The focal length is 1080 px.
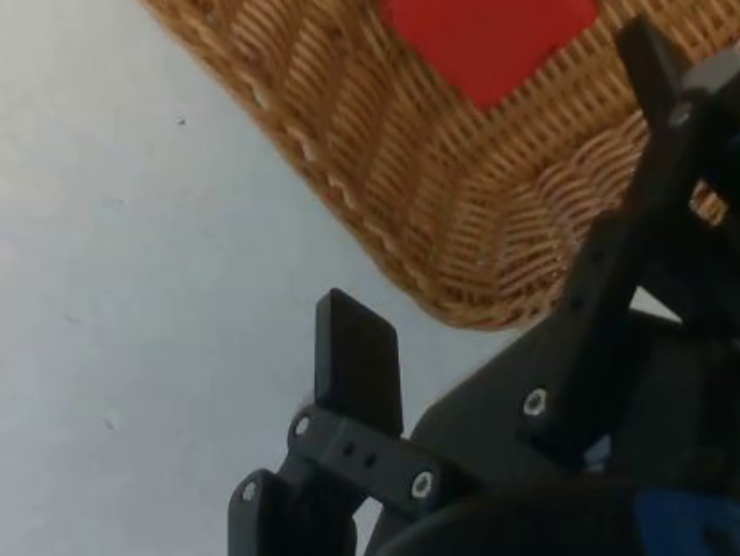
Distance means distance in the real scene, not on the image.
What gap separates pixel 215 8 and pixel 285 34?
0.030 m

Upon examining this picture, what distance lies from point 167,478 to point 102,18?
0.254 meters

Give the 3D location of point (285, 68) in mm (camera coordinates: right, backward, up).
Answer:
(-29, -373, 71)

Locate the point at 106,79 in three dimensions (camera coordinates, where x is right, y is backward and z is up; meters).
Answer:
(-0.103, -0.430, 0.077)

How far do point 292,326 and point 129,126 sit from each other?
12.1cm

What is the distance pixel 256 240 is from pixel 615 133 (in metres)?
0.158

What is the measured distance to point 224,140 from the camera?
445 mm

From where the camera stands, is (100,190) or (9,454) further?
(9,454)

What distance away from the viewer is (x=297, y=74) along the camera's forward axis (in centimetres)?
37.9

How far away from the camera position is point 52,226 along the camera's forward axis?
47.1cm

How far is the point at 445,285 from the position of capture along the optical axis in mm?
418

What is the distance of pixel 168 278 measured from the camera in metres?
0.488

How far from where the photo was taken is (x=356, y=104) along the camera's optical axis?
398 mm

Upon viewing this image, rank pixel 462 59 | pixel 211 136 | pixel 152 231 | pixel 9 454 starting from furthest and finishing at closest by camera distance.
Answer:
pixel 9 454 → pixel 152 231 → pixel 211 136 → pixel 462 59

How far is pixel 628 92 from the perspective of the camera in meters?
0.417

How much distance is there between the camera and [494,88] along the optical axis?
0.355 metres

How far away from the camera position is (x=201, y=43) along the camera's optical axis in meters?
0.356

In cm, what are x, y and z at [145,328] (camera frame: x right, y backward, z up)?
(-10.5, -50.5, -2.3)

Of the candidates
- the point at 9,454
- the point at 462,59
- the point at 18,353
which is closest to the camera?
the point at 462,59

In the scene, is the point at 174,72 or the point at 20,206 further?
the point at 20,206

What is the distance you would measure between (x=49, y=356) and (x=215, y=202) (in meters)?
0.123

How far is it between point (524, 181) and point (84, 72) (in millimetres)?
178

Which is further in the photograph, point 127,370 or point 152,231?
point 127,370
